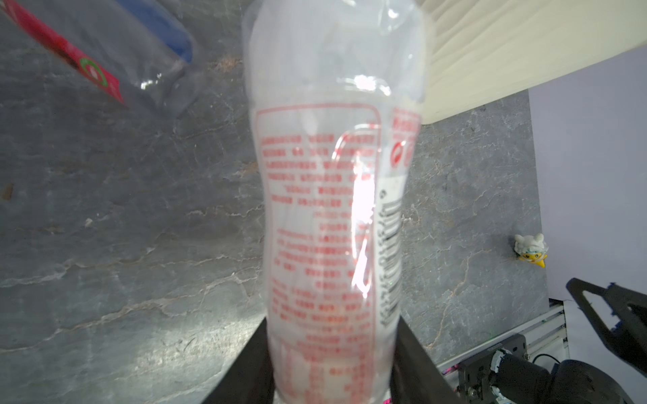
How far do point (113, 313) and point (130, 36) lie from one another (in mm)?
184

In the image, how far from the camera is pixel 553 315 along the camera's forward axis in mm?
525

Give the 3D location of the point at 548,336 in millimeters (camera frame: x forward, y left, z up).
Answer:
(503, -489, -285)

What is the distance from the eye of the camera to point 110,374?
17.0 centimetres

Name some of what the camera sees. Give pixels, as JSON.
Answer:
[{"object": "clear plastic bottle", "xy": [333, 209]}]

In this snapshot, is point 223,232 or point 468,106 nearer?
point 223,232

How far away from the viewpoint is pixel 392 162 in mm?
61

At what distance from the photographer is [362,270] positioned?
0.060 m

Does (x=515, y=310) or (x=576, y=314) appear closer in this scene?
(x=515, y=310)

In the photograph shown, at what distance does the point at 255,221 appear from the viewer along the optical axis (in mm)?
228

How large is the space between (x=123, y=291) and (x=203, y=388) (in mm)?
101

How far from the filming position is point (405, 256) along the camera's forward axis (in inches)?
12.56

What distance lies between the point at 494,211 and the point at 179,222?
0.510 m

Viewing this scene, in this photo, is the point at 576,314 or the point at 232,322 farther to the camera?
the point at 576,314

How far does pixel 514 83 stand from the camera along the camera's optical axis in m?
0.235

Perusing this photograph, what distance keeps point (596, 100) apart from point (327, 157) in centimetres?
73.7

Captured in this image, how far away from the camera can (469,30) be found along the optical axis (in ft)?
0.669

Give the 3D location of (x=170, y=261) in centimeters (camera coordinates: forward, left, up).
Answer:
(19.3, 13.3, -4.9)
